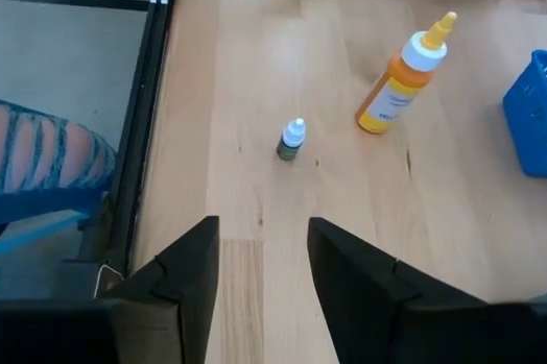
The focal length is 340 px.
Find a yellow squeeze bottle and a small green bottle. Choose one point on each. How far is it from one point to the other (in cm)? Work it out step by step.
Yellow squeeze bottle: at (402, 81), depth ≈ 26.3 cm
Small green bottle: at (291, 140), depth ≈ 27.5 cm
Offset across the image ≈ 9.6 cm
Depth offset = 27.5 − 26.3 = 1.2 cm
Distance = √(offset across the image² + depth offset²) = √(9.6² + 1.2²) = 9.7 cm
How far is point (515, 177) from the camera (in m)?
0.314
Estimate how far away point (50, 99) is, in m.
1.255
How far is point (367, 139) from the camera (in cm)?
31.9
